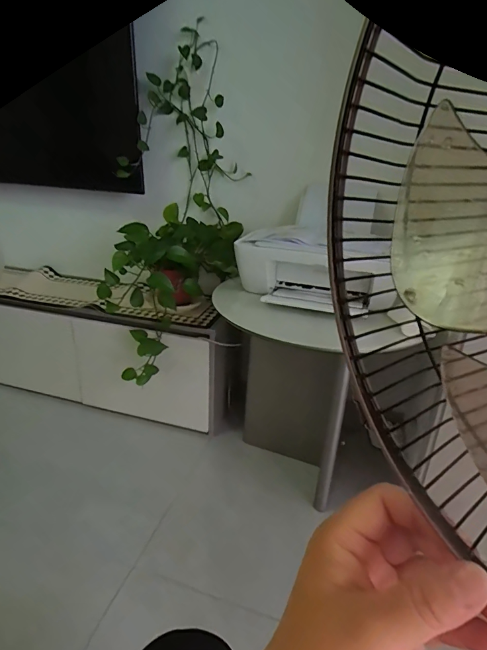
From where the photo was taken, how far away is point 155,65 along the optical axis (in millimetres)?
1141

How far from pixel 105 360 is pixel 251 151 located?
0.959 meters

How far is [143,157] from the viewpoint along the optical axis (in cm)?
121.3

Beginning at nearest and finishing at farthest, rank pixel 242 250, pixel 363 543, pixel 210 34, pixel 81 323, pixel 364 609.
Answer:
pixel 364 609
pixel 363 543
pixel 242 250
pixel 210 34
pixel 81 323

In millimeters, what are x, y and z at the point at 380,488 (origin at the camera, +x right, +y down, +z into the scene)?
(68, 82, 200)

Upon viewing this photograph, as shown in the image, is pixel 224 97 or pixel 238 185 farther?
pixel 238 185

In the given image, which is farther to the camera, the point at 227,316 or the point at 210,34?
the point at 210,34

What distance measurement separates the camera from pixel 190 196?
1308mm

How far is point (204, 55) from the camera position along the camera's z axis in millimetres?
1167

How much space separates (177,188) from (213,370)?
2.150 ft

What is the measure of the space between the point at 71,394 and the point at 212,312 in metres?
0.884

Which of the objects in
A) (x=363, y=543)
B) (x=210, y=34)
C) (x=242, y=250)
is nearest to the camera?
(x=363, y=543)

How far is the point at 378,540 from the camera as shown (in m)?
0.197

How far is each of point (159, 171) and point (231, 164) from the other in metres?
0.238

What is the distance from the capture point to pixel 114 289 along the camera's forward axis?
124.4 centimetres

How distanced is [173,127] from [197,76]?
0.157 meters

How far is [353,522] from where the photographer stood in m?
0.193

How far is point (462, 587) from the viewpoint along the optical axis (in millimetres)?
159

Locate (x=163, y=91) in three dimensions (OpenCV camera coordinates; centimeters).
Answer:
(-23.4, -68.4, 117.8)

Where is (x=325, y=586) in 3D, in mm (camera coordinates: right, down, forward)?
(36, 116, 178)

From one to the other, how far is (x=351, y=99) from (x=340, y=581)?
0.209m

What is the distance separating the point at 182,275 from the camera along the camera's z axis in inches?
46.34

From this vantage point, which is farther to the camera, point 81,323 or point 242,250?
point 81,323
